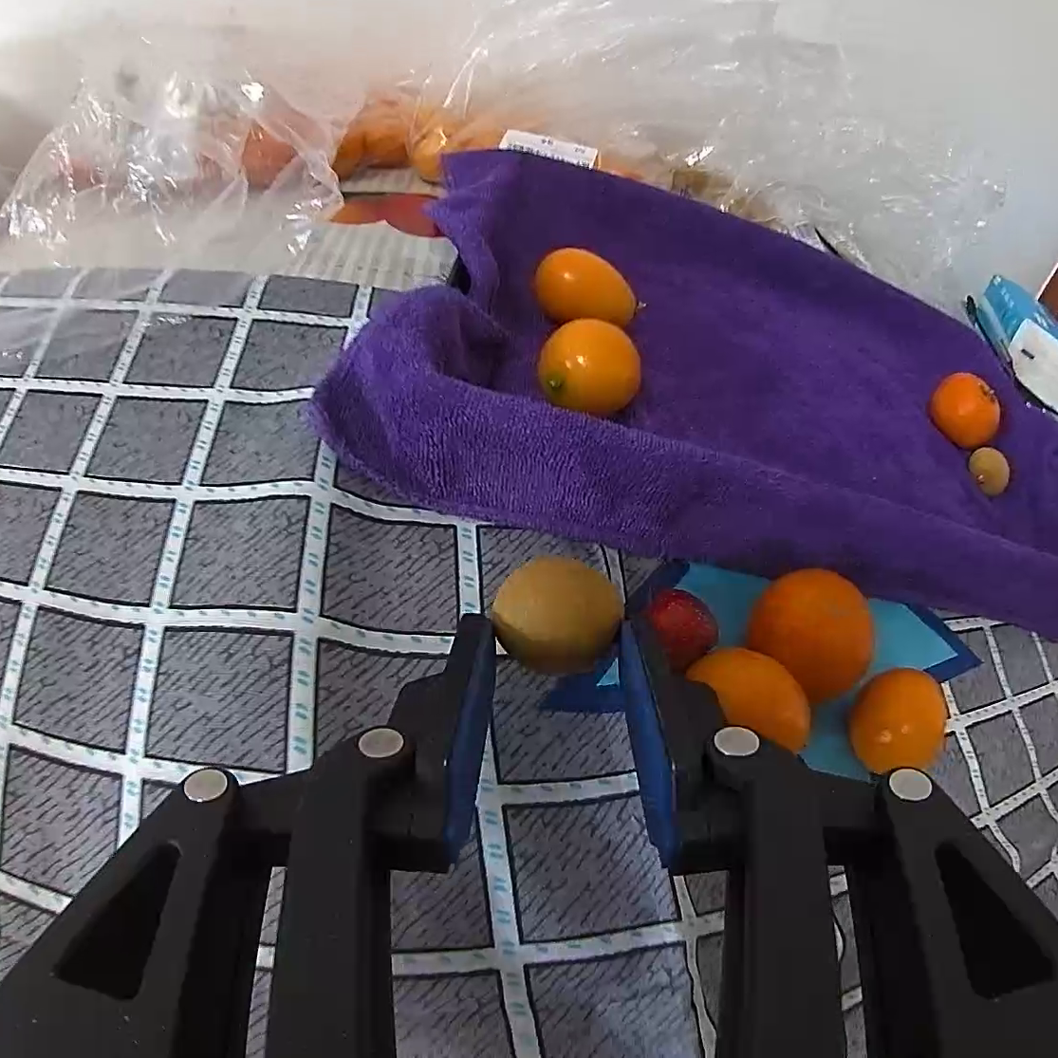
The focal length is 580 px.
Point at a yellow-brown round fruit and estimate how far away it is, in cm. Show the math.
Pixel: (556, 611)
Opposite edges: (529, 669), (582, 563)
Size in the image = √((582 - 529)² + (669 - 563)²) = 119 px
Real size ≈ 2.5 cm
Depth = focal length × real size / size in the image = 580 × 2.5 / 119 = 12.2 cm
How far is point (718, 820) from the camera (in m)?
0.064
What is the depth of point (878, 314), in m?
0.310
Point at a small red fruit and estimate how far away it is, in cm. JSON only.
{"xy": [681, 626], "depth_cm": 13.9}
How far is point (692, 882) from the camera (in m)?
0.110
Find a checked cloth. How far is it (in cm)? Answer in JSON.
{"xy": [92, 537], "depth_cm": 12.4}
